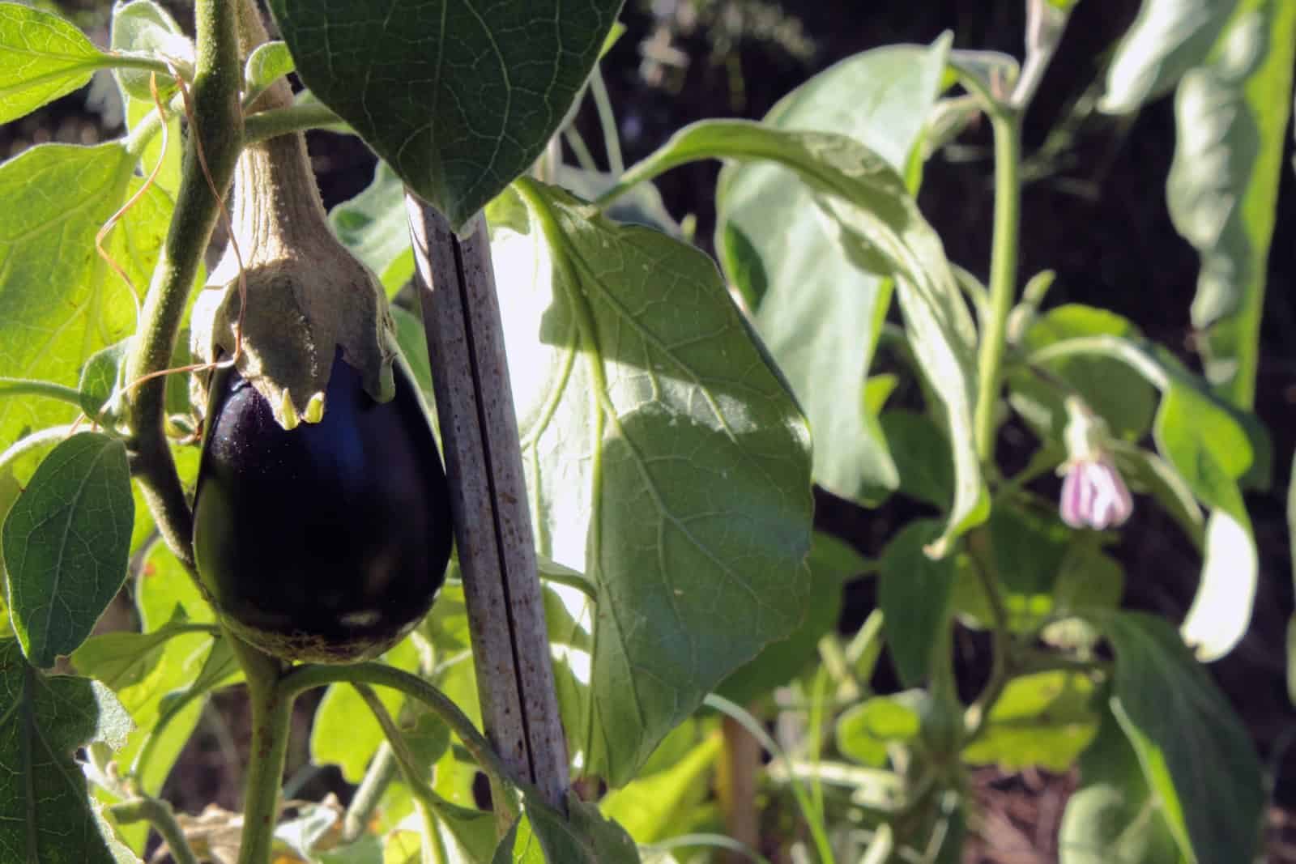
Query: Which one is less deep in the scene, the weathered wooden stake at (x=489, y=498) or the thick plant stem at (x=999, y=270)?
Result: the weathered wooden stake
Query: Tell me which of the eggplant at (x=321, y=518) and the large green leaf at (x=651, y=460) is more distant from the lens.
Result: the large green leaf
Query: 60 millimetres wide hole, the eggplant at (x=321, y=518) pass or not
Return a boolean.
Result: false
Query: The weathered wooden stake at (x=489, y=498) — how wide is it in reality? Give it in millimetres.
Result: 26 millimetres
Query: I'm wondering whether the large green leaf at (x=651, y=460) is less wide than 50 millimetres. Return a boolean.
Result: false
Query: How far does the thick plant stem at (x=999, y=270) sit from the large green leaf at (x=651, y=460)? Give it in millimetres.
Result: 530 millimetres
